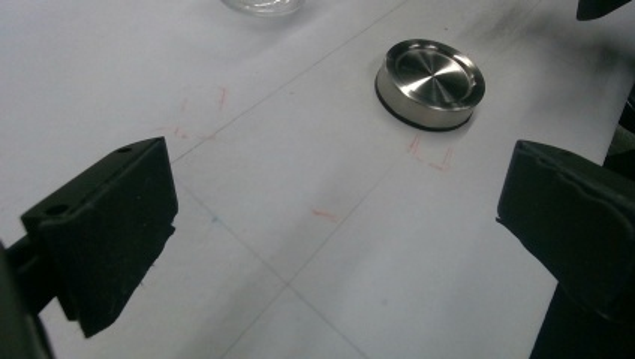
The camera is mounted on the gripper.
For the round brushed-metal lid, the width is 0.07 metres.
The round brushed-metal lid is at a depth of 0.22 metres.
